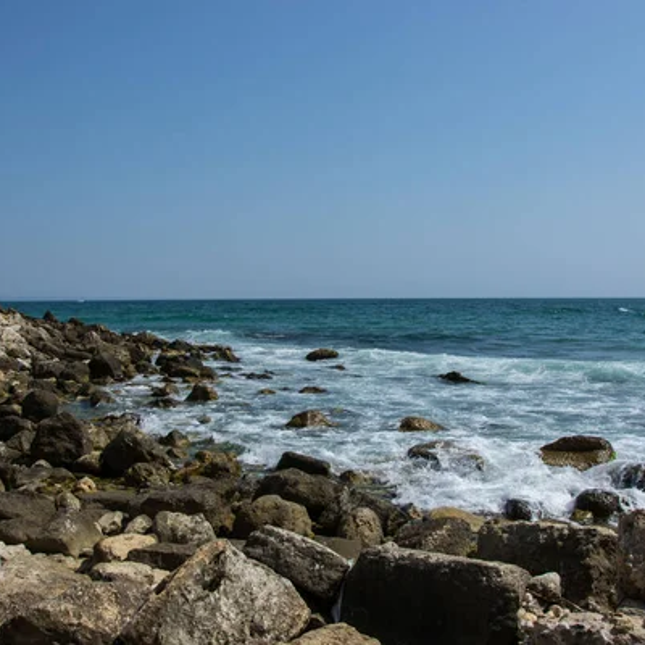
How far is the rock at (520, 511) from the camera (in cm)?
801.6
